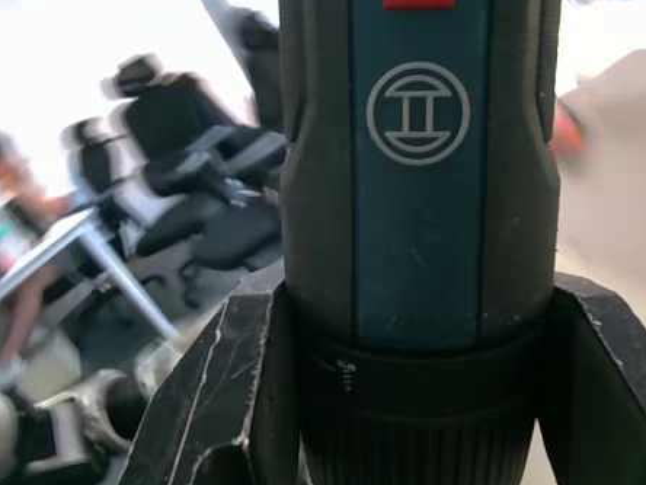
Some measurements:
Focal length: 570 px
**What distance is point (403, 409) from the camera at? In mm, please.**
73

**From the camera, how far is point (26, 452)? In mm, please.**
389

**What is the true 3D distance from point (416, 152) to point (403, 409)? In mm, please.**
33

**Need depth of point (218, 359) from the camera. In mm, please.**
67

**Depth of point (416, 152) from the viewer? In mm, please.**
62

**Estimate the camera's range to point (272, 334). In mm, please.**
71

**For the log: distance between point (218, 359) and point (556, 21)? In mm, please.**
55

